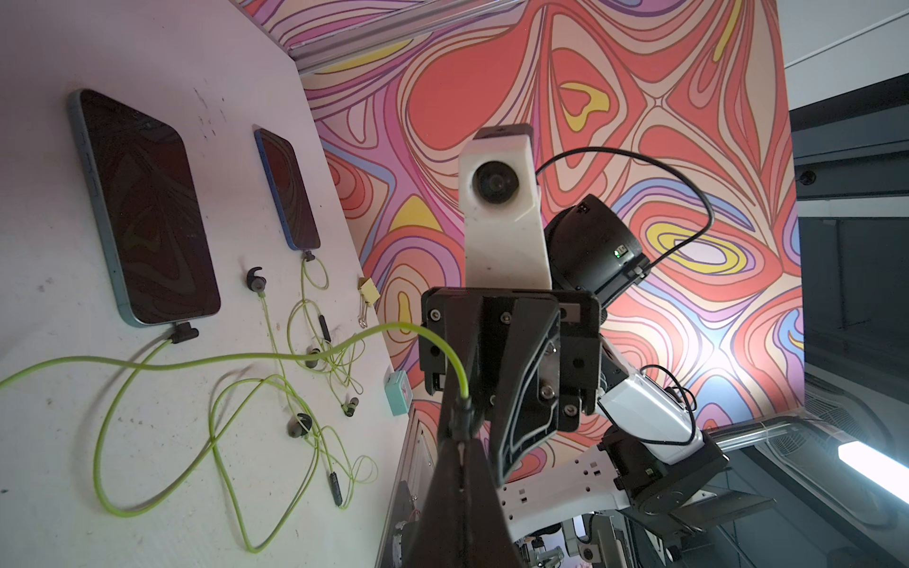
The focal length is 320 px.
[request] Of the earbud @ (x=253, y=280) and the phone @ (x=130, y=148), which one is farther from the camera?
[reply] The earbud is further away.
